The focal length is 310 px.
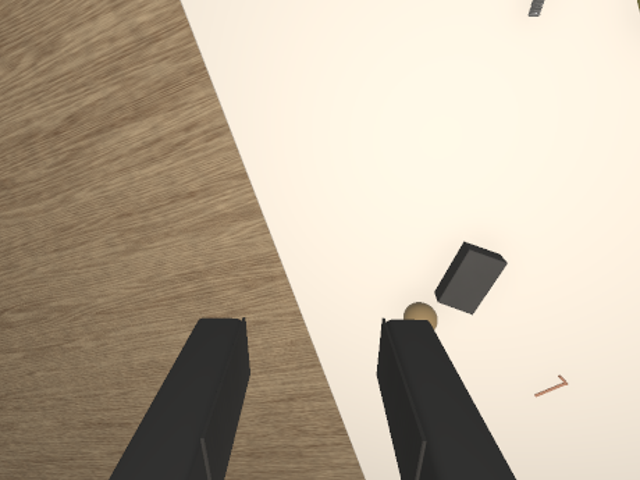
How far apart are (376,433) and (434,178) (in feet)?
1.455

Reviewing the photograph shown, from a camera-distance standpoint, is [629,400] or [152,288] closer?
[629,400]

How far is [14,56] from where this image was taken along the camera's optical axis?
106.9cm

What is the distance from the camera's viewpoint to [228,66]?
34.3 cm

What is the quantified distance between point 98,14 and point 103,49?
98 millimetres

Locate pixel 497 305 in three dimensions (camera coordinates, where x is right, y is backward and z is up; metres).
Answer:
(0.230, -0.412, -0.084)

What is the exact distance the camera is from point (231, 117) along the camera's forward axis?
365 mm

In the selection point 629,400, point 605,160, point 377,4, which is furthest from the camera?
point 629,400

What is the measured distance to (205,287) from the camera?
4.442ft

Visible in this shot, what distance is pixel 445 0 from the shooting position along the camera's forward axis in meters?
0.293

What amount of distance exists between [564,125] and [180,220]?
1.225m

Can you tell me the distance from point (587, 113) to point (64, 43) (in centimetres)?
144.8

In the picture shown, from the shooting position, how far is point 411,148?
35.0 cm

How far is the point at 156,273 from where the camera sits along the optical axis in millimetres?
1364

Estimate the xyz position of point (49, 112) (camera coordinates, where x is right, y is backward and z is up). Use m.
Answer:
(-1.018, -1.134, 0.482)

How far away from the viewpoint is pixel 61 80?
1.078m

